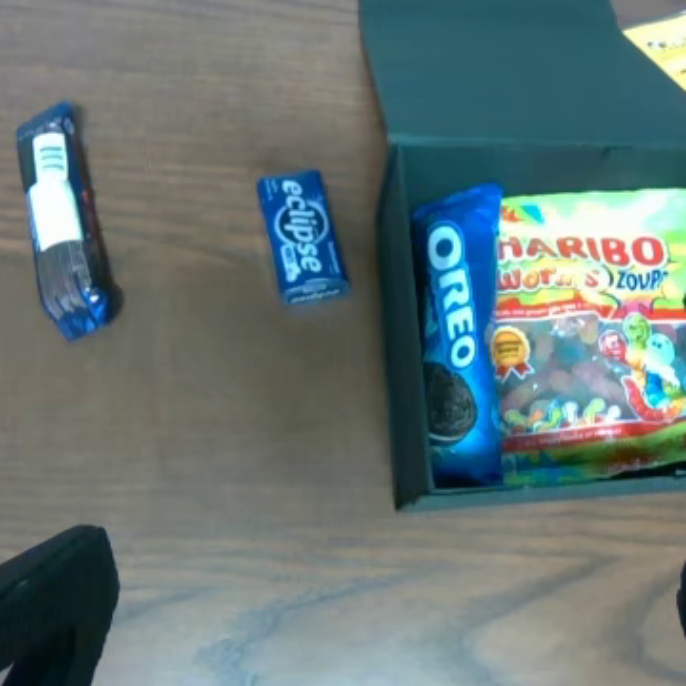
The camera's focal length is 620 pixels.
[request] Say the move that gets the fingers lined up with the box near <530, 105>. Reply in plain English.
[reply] 3.1 inches to the right and 1.5 inches up.
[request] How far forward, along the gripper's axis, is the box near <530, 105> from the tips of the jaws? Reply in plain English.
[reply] About 12.4 inches, forward only.
